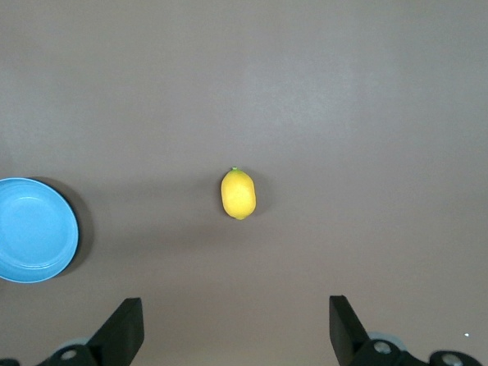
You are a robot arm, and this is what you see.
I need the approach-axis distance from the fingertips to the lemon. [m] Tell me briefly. Still 0.372 m.
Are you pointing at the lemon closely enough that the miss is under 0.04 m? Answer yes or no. yes
